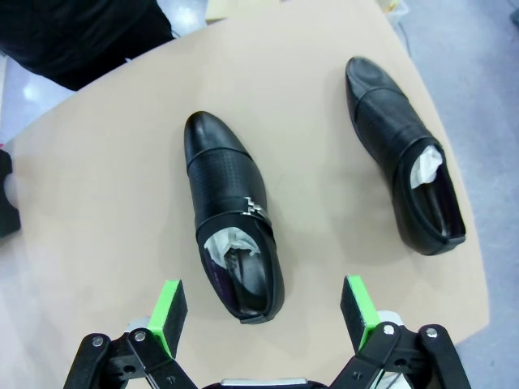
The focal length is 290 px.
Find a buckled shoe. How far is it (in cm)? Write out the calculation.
Position in the image: (230, 219)
Endpoints: (194, 224), (266, 210)
Apparent span = sqrt((266 - 194)**2 + (224 - 210)**2) = 73 px
Actual span ~ 7.9 cm
Depth = focal length * actual span / apparent span = 290 * 7.9 / 73 = 31.4 cm
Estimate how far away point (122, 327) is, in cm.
39.5
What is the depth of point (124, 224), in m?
0.405
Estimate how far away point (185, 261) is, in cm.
39.1
